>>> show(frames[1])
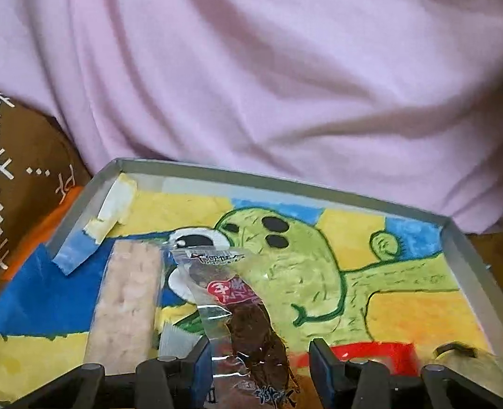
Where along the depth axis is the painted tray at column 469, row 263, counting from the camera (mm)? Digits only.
282
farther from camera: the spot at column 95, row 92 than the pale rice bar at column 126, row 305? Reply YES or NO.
YES
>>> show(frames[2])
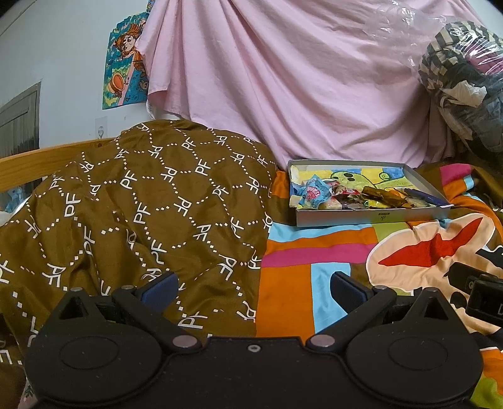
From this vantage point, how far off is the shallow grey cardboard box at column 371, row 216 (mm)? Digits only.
388
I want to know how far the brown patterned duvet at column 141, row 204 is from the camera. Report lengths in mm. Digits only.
335
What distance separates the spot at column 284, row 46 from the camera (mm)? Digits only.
524
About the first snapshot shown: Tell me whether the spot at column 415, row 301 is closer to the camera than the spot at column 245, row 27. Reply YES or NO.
YES
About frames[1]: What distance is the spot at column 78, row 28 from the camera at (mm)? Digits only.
279
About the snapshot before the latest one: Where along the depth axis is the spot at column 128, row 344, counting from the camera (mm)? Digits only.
159
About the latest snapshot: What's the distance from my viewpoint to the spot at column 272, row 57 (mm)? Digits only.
544
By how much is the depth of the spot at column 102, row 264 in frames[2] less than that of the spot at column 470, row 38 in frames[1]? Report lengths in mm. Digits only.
102
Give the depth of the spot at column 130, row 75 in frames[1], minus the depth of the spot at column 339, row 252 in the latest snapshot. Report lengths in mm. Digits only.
-47
